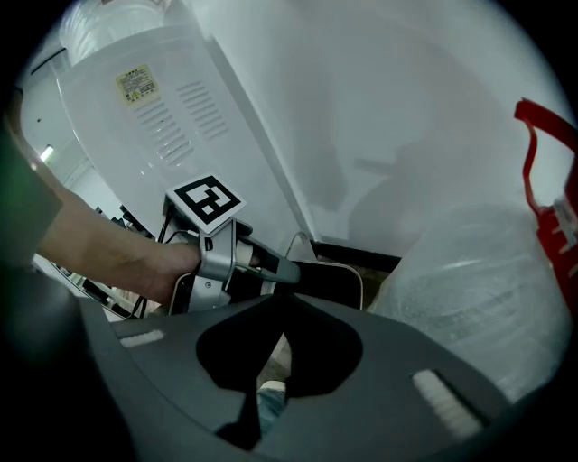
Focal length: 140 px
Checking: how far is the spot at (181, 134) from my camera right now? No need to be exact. About 15 cm
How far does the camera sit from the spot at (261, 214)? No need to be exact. About 31 cm
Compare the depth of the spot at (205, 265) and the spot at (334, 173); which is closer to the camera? The spot at (205, 265)
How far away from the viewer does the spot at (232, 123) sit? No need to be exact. About 21 cm
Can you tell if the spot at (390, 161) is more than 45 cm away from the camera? No
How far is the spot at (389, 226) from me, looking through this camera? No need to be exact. About 29 cm
